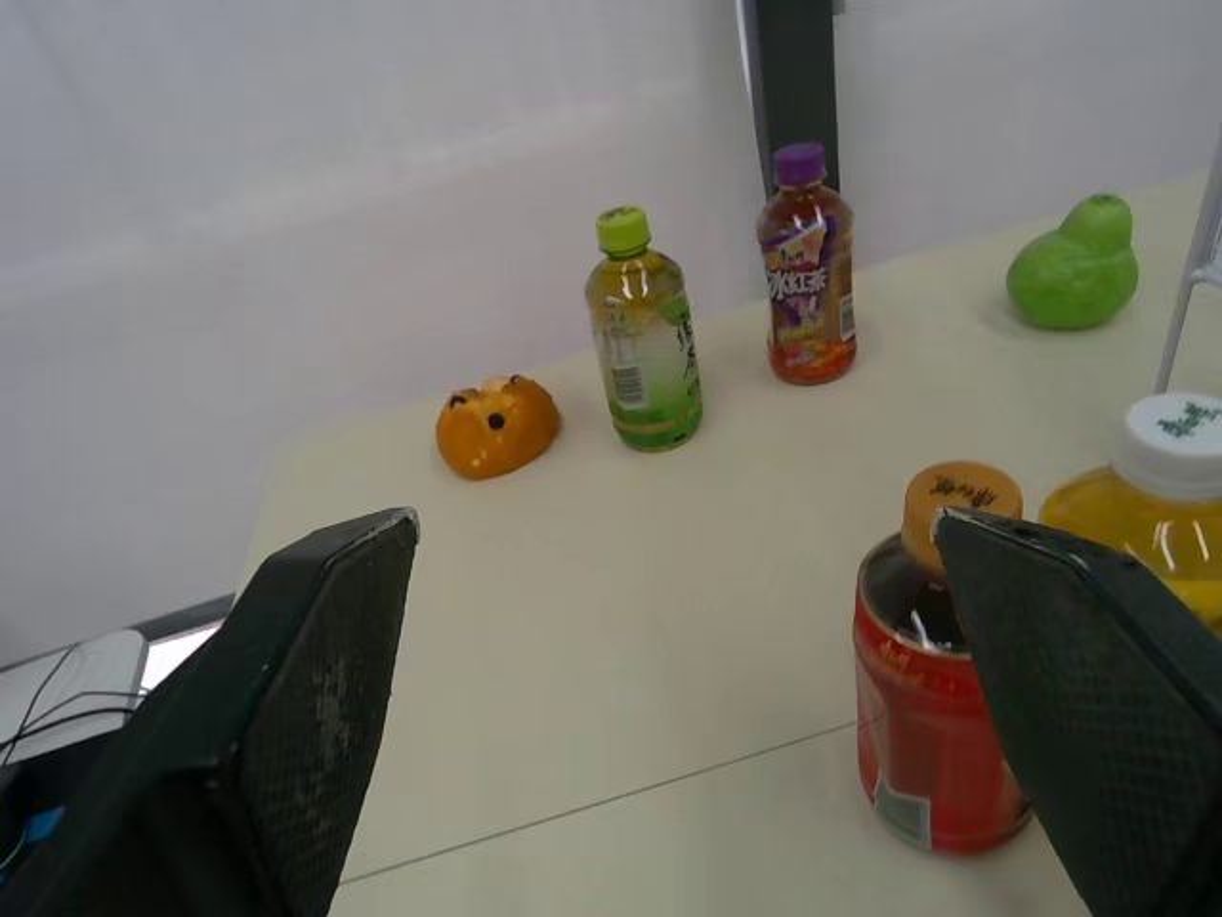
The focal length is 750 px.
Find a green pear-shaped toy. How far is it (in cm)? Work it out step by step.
Location: (1074, 268)
Opposite edges: (1051, 230), (1116, 312)
Apparent size = √((1116 - 1051)² + (312 - 230)²) = 105 px
True size ≈ 7.0 cm
Distance = focal length × true size / apparent size = 750 × 7.0 / 105 = 50.0 cm
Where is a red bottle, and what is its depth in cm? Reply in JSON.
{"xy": [932, 711], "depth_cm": 21.7}
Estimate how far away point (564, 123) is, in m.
0.681
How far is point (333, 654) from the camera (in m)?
0.071
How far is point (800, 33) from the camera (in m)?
0.657
